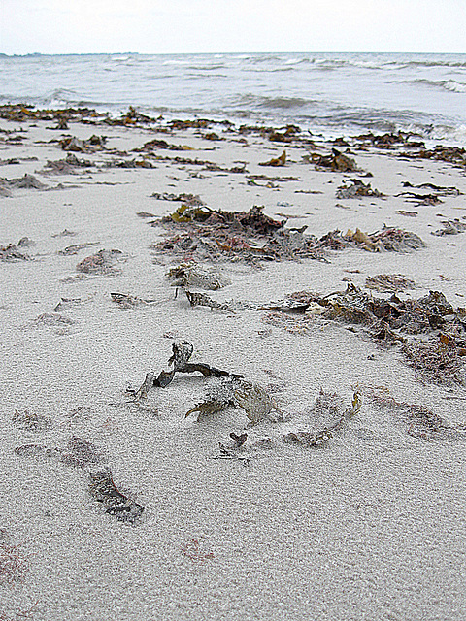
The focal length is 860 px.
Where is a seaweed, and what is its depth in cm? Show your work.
Location: (181, 367)
Edges: (126, 390), (242, 375)
Size in pixels = sqrt((242 - 126)**2 + (390 - 375)**2) = 117 px
Actual size ~ 24.0 cm
Distance = focal length * actual size / size in pixels = 860 * 24.0 / 117 = 176.4 cm
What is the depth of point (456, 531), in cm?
145.3
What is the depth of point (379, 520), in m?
1.463
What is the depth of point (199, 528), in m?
1.444
